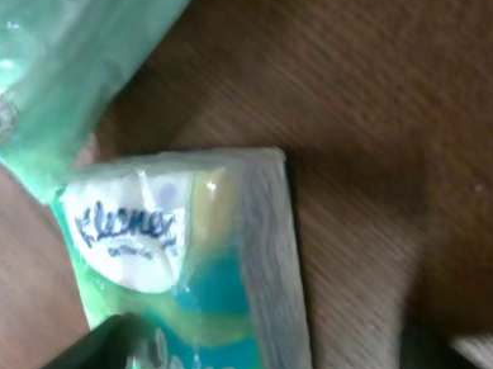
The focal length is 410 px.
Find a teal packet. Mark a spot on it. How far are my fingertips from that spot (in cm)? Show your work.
Where the fingertips would meet: pixel (257, 338), depth: about 9.5 cm
Teal packet: pixel (176, 220), depth: about 7.7 cm
Forward = object depth - fingertip depth = 7.7 - 9.5 = -1.8 cm
Right of the fingertips: about -1.5 cm
Down from the fingertips: about -2.9 cm
Straight-line distance = sqrt(forward^2 + right^2 + down^2) = sqrt((-1.8)^2 + (-1.5)^2 + (-2.9)^2) = 3.7 cm
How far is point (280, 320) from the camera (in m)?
0.090
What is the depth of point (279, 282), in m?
0.091
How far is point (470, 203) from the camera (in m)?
0.085
